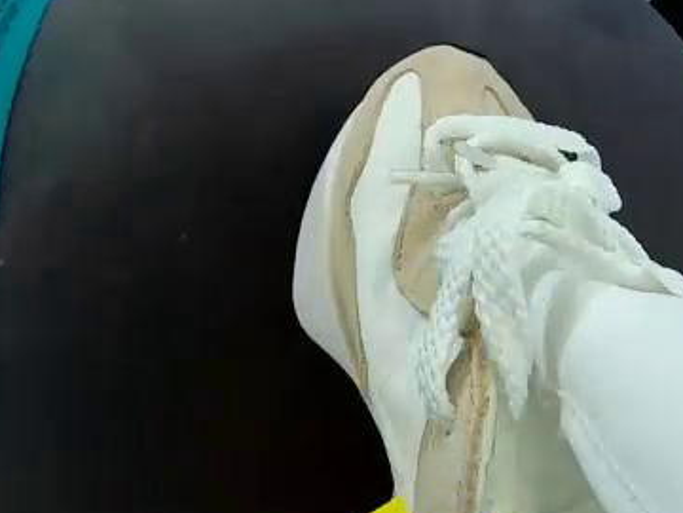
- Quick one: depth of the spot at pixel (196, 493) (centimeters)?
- Roughly 15.4cm
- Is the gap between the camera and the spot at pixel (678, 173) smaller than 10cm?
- No
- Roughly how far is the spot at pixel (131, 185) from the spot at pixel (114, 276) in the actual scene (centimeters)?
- Roughly 5.2cm
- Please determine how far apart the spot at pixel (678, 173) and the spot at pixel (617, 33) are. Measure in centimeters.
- Roughly 15.7cm
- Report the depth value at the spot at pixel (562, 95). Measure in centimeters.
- Roughly 22.7cm
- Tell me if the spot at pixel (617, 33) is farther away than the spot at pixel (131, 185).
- Yes
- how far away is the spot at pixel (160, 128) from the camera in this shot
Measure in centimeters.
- Roughly 21.9cm
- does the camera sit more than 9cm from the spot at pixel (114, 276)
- Yes
